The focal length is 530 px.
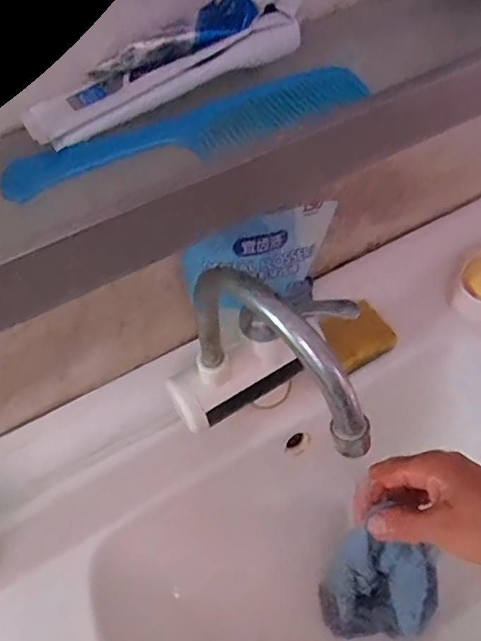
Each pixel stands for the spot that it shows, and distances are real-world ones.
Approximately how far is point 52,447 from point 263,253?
0.413m

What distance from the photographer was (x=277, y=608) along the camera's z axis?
0.543 meters

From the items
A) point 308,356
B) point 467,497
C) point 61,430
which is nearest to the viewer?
point 308,356

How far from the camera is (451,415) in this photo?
2.055 feet

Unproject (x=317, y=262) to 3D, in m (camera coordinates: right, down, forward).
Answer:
(0.085, -0.064, 0.592)

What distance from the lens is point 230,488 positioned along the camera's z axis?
55.5cm

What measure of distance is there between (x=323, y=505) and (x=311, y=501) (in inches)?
0.54

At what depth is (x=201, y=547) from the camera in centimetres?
53.1

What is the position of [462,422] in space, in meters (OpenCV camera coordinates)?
(0.252, 0.115, 0.618)

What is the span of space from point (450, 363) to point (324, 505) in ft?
0.706

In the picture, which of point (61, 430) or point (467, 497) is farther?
point (61, 430)

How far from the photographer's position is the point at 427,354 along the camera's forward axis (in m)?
0.640

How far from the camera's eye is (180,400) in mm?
479

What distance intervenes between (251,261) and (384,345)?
18.4cm

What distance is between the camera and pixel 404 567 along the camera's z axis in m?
0.473

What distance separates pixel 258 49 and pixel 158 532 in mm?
424

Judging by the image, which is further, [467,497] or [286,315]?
[467,497]

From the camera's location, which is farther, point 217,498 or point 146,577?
point 217,498

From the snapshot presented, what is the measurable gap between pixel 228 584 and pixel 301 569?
79 millimetres

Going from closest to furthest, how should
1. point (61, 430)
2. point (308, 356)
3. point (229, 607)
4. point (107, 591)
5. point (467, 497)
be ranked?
point (308, 356) < point (467, 497) < point (107, 591) < point (229, 607) < point (61, 430)

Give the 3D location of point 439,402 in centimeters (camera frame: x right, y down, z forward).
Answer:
(23.4, 9.6, 63.7)

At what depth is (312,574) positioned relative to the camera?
1.841ft

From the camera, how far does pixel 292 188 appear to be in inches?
17.54
